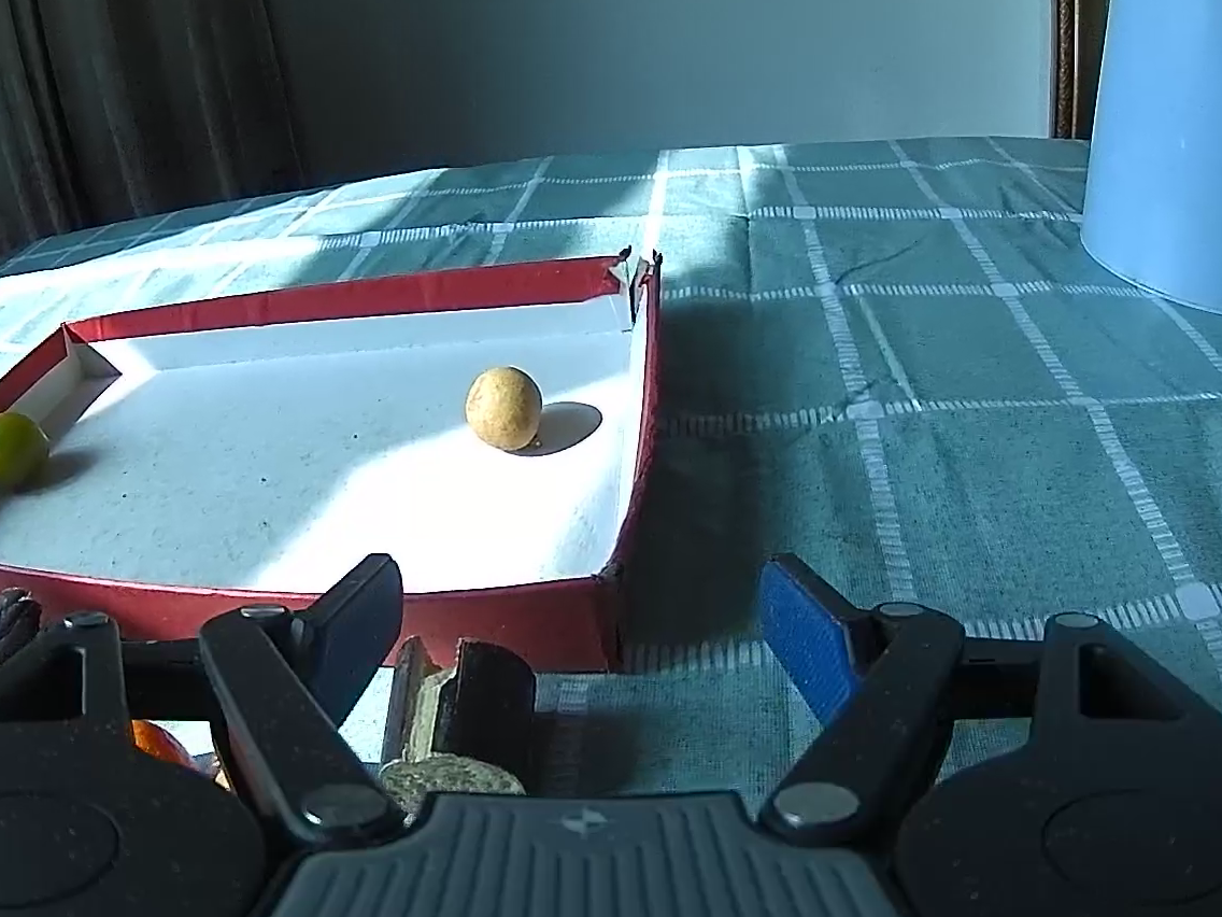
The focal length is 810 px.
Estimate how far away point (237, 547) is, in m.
0.26
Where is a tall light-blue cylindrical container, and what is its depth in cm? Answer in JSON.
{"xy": [1209, 113], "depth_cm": 28.6}
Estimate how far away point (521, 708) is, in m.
0.17
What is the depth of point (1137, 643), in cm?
17.4
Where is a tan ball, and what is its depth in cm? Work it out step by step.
Pixel: (503, 404)
Opposite edges: (491, 446), (517, 369)
Span in the image = √((517 - 491)² + (446 - 369)²) = 81 px
True span ≈ 2.8 cm
Depth = focal length × true span / span in the image = 810 × 2.8 / 81 = 28.0 cm
